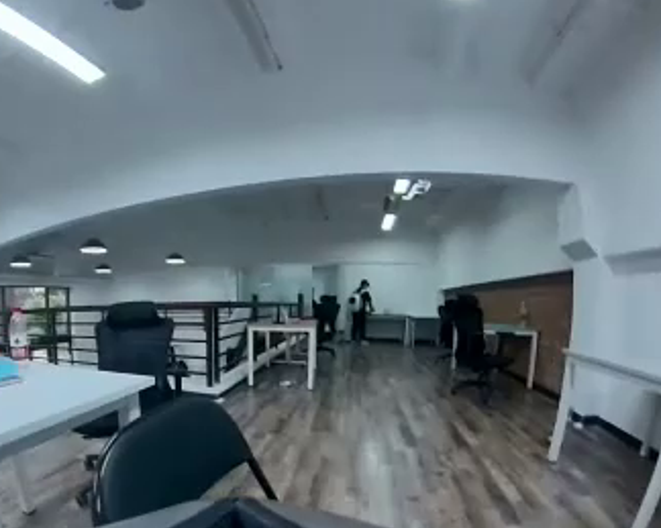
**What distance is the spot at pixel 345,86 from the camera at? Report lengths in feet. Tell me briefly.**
The depth of the spot at pixel 345,86 is 10.6 ft.

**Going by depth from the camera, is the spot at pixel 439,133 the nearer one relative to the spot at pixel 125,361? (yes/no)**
No

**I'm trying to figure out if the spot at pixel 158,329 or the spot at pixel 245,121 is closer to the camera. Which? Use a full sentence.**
Looking at the spot at pixel 158,329 and the spot at pixel 245,121, what sits nearer the lens is the spot at pixel 158,329.

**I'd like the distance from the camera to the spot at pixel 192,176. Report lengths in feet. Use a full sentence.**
The spot at pixel 192,176 is at a depth of 10.7 ft.

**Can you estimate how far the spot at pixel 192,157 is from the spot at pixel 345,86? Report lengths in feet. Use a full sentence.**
The spot at pixel 192,157 lies at a distance from the spot at pixel 345,86 of about 5.8 ft.

